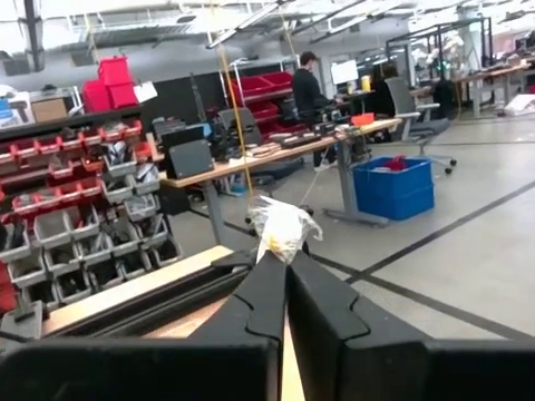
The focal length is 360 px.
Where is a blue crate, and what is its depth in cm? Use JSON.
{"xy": [394, 193], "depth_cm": 270.2}
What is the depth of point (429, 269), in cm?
204.2
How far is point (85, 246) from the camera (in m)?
1.892
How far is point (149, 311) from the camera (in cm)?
44.1
